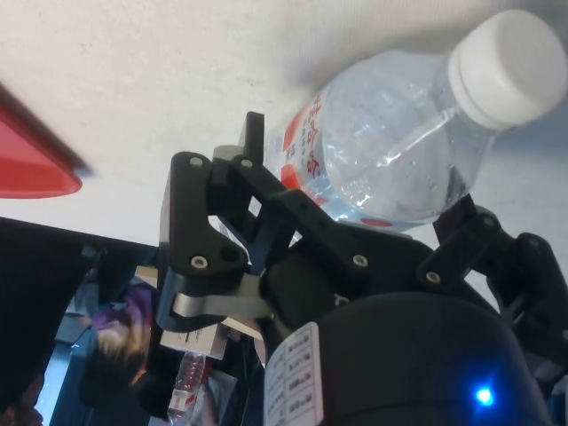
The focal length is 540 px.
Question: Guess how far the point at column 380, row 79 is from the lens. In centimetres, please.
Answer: 19.6 centimetres

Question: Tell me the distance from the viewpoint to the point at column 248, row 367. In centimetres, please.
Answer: 428.9 centimetres

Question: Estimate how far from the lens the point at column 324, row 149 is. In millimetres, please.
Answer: 211 millimetres

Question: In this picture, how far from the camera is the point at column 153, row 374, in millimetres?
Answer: 2672 millimetres

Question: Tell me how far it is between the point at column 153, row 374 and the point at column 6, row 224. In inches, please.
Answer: 63.4 inches

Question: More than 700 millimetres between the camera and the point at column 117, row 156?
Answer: no

